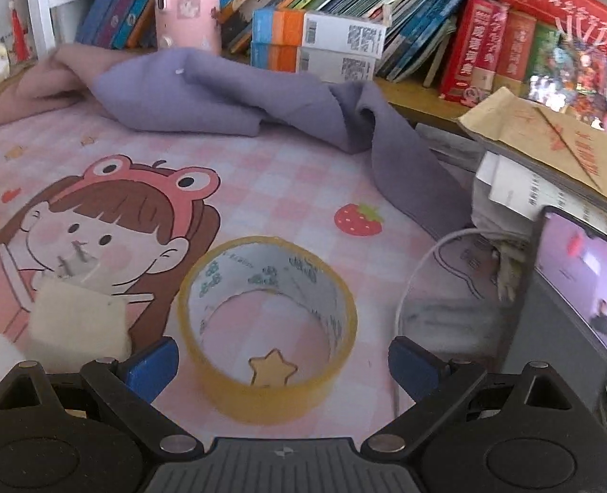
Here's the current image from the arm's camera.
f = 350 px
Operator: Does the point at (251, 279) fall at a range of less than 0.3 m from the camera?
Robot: Yes
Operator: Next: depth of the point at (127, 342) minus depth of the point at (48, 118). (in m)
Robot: Approximately -0.214 m
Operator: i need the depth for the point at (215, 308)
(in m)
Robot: Approximately 0.196 m
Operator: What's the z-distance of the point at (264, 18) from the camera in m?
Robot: Approximately 0.325 m
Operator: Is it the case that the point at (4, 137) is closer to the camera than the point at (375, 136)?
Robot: No
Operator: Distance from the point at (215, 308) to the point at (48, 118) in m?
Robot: Approximately 0.405 m
